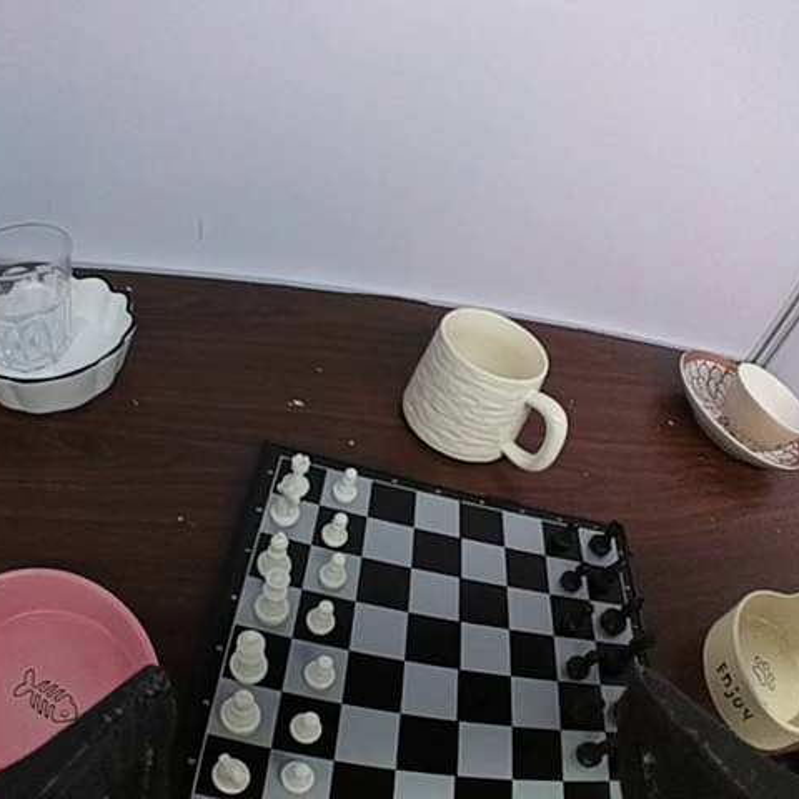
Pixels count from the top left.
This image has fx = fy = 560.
What would you say the width of the ribbed cream mug is in millimeters? Answer: 127 millimeters.
How long would a straight line from the cream bowl at (x=779, y=668) to the pink bowl at (x=5, y=689) be in millimeters? Answer: 533 millimeters.
Can you tell how far the cream bowl at (x=779, y=668) is from the camera in millimeters? Answer: 350 millimeters.
From this vantage point, how far off is the pink bowl at (x=5, y=689) in millimeters? Answer: 214 millimeters.
